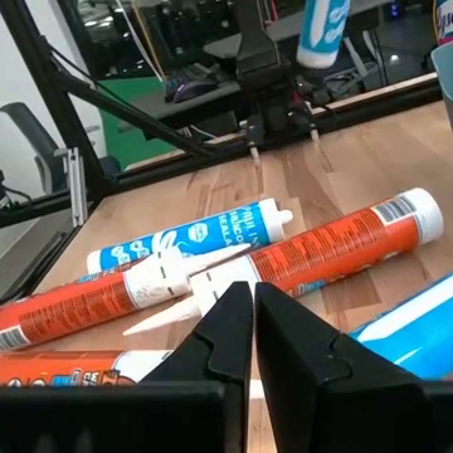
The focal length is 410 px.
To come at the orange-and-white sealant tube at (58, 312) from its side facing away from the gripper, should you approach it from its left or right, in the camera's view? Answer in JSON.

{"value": "left"}

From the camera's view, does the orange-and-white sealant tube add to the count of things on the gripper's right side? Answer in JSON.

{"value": "no"}

